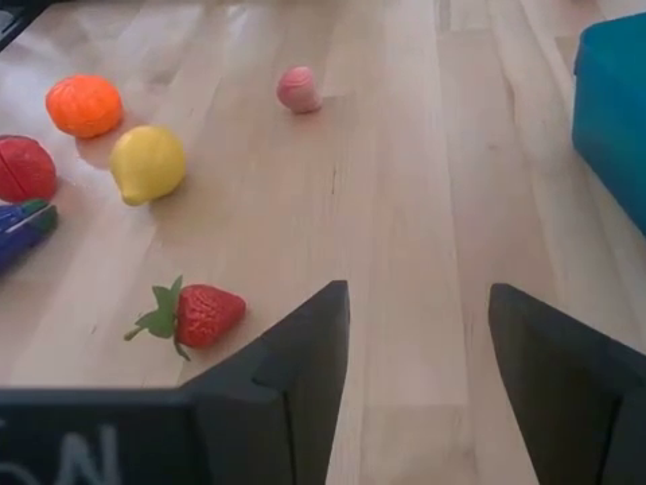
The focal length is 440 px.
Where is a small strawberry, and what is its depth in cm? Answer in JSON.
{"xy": [198, 311], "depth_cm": 21.0}
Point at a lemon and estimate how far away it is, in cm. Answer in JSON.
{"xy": [148, 155], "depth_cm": 27.4}
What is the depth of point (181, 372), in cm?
21.8
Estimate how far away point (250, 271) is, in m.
0.251
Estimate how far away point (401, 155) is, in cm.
29.4
